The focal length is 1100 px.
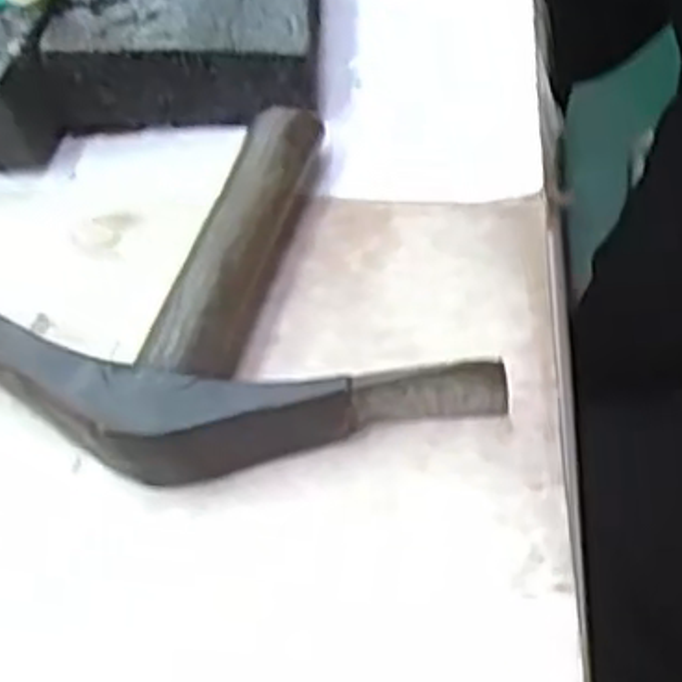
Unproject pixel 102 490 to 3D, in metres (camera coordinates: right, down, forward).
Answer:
(-0.064, 0.041, 0.306)

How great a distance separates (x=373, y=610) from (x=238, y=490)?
0.05 meters

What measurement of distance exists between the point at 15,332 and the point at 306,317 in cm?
8.1

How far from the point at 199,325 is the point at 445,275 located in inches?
3.07

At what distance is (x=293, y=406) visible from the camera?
0.29 m

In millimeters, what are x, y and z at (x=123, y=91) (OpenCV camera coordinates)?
(-72, -83, 385)

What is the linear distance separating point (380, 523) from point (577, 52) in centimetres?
67.3

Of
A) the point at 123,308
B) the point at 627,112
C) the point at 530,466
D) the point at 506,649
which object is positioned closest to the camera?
the point at 506,649

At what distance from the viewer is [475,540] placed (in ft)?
0.91

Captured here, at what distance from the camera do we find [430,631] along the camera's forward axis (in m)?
0.27

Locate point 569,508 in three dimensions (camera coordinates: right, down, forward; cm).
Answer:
(6.0, 4.4, 28.2)

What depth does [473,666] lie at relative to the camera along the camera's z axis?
0.26 meters

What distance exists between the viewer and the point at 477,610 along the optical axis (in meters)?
0.27

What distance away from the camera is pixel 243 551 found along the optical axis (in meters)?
0.29

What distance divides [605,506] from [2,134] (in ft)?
0.96

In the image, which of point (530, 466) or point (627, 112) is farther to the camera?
point (627, 112)

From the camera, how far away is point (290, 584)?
282 millimetres

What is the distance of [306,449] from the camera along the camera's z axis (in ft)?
0.99

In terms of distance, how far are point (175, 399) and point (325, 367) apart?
1.92 inches

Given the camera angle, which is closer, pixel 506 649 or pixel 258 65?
pixel 506 649

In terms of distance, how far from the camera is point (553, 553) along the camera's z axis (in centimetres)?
27.3

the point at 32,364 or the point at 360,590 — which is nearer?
the point at 360,590

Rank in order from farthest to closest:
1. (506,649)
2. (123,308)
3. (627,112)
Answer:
(627,112) > (123,308) > (506,649)
